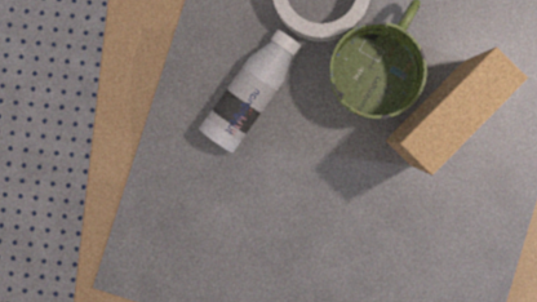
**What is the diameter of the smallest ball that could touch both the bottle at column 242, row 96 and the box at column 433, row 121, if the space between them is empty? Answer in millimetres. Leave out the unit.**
127

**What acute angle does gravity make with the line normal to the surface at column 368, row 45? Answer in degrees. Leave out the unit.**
0

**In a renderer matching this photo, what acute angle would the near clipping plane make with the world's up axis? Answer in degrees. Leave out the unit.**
86

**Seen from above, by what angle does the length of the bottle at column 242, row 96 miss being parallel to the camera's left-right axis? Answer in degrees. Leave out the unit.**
55

